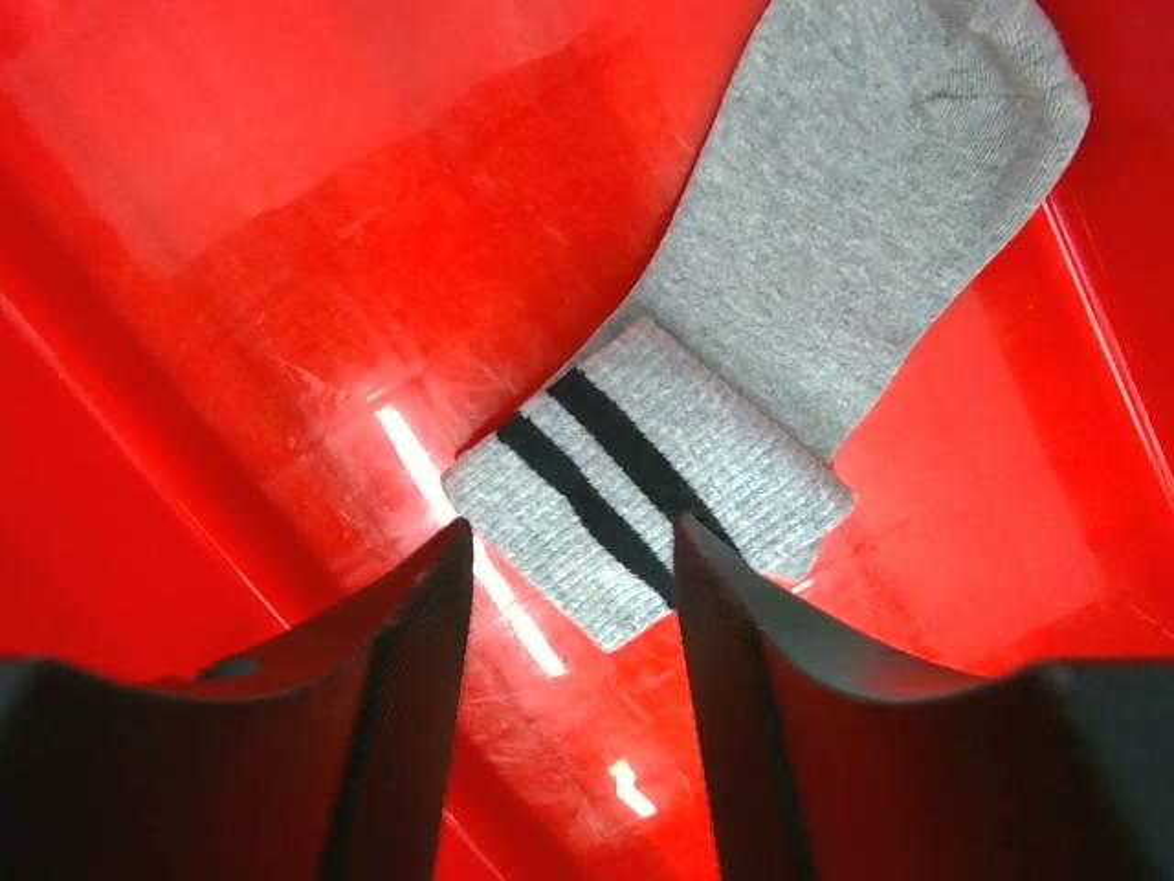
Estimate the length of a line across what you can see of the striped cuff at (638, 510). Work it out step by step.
Actual size ≈ 7.6 cm
Endpoints: (551, 598), (747, 402)
Apparent size = sqrt((747 - 551)^2 + (598 - 402)^2) = 277 px
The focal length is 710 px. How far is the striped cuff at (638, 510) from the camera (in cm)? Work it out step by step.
Depth = focal length * actual size / apparent size = 710 * 7.6 / 277 = 19.5 cm
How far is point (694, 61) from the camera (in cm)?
17.8
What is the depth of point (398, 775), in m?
0.09
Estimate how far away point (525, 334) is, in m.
0.20
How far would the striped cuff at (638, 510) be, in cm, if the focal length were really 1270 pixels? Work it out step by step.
Depth = focal length * actual size / apparent size = 1270 * 7.6 / 277 = 34.8 cm
